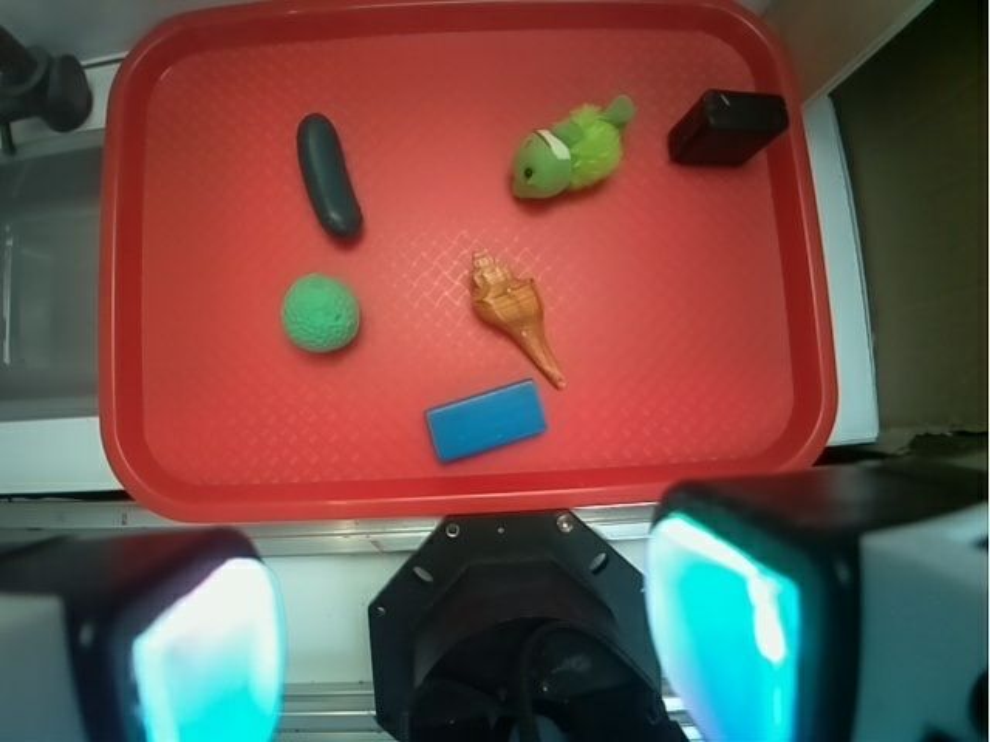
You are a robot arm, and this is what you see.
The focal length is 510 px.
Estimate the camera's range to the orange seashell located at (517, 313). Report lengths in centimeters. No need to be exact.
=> 27
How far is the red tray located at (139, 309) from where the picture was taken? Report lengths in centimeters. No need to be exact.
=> 28
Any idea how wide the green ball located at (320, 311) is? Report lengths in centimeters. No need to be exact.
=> 4
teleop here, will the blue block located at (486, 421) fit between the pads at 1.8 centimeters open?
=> No
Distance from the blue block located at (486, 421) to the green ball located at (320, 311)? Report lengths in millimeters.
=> 103
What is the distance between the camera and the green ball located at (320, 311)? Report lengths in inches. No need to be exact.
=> 10
